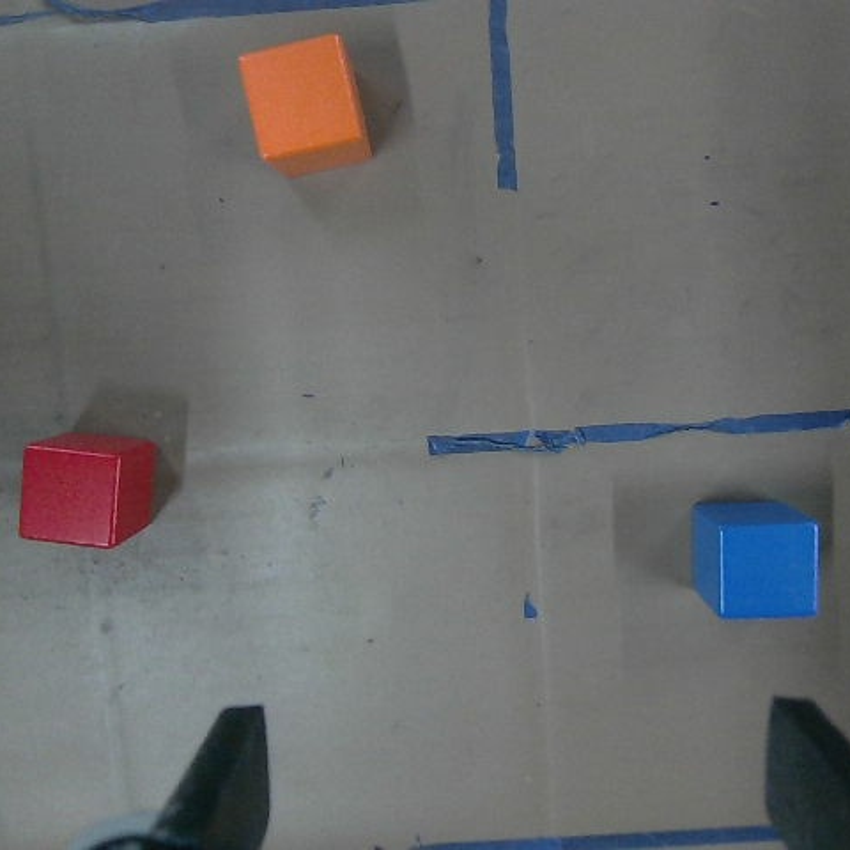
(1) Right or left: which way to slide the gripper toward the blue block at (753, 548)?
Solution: Right
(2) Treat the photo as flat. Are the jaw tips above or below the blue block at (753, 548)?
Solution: Below
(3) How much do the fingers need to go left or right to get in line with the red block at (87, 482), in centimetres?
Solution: 19.4 cm left
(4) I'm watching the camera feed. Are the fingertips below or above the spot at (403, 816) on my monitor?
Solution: Above
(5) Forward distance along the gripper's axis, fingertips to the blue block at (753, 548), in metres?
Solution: 0.242 m
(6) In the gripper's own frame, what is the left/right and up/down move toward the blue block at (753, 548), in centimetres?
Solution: 13.5 cm right and 3.0 cm down
